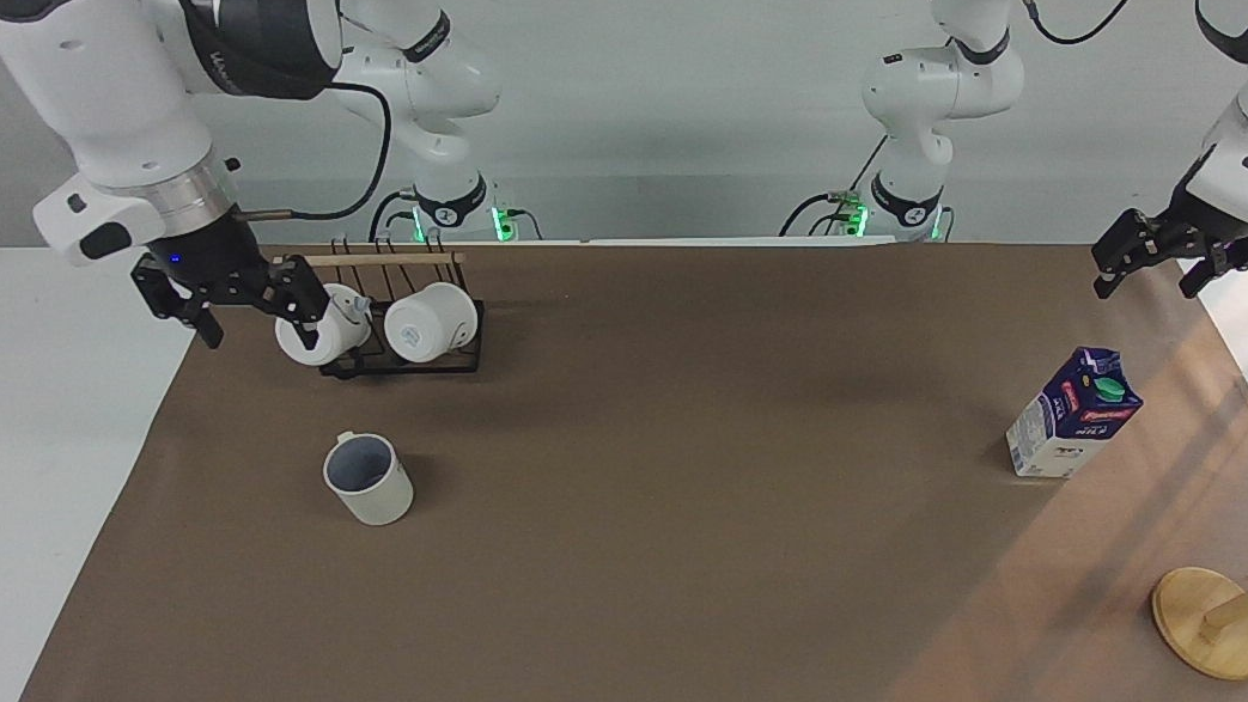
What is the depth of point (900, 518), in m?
0.962
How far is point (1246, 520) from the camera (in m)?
0.969
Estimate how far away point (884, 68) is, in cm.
110.9
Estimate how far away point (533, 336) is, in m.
1.129
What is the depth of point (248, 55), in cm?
52.4
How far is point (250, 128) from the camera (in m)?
1.729
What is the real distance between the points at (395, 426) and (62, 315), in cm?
58.9
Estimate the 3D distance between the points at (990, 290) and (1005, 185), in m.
0.929
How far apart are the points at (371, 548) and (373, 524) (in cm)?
3.0
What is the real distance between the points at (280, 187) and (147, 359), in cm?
93.0
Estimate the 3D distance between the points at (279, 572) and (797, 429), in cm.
69.2
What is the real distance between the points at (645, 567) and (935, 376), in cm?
51.6
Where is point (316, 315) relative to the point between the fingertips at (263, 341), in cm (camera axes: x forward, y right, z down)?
-4.5, 7.3, -2.1
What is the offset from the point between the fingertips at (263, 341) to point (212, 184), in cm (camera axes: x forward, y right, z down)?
-15.7, 5.1, -10.9
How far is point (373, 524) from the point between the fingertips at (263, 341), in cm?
30.8
